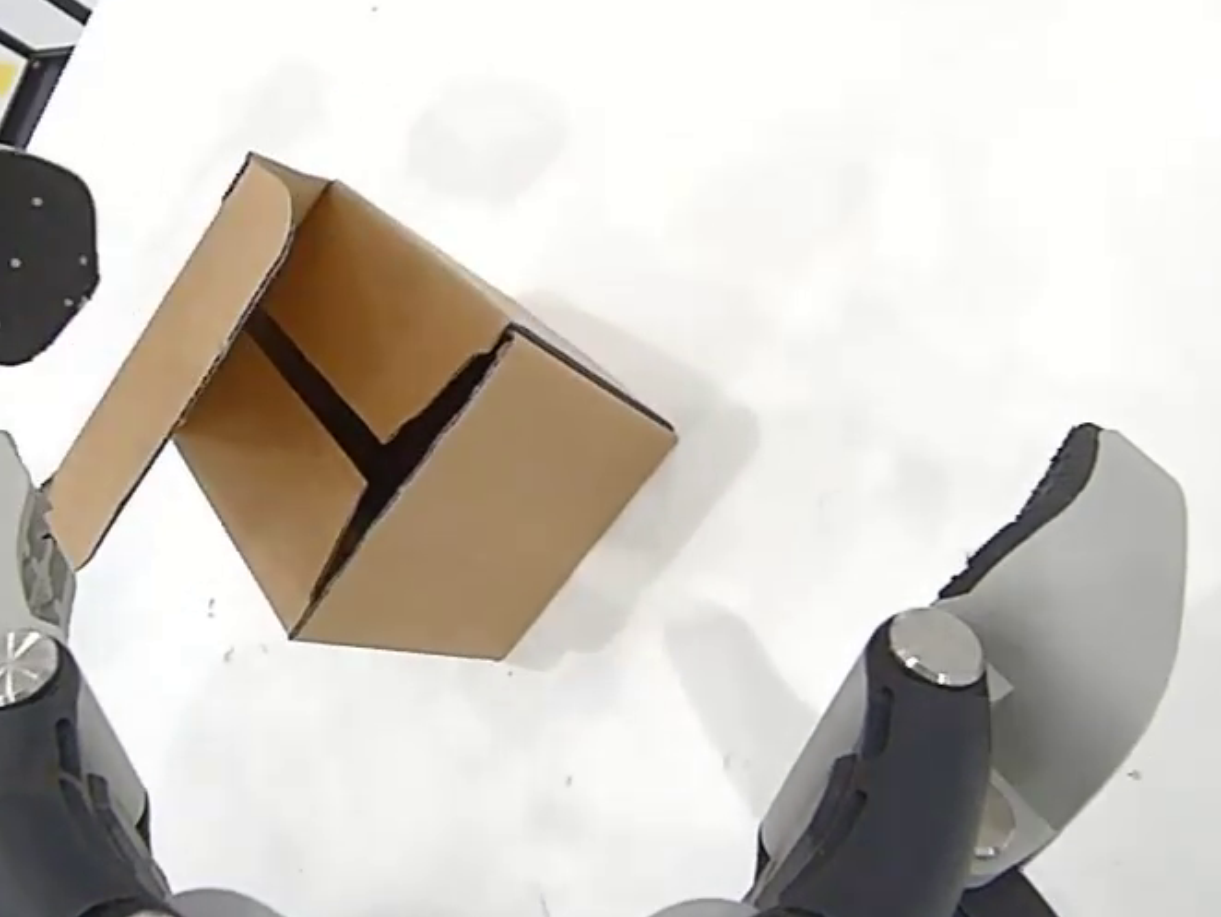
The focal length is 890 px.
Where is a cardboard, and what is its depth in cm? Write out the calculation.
Location: (460, 441)
Opposite edges: (273, 606), (475, 277)
Apparent size = sqrt((475 - 273)**2 + (606 - 277)**2) = 386 px
Physical size ~ 8.8 cm
Distance = focal length * physical size / apparent size = 890 * 8.8 / 386 = 20.3 cm
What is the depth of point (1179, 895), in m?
0.15
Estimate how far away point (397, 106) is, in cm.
35.7
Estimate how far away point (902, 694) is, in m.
0.07
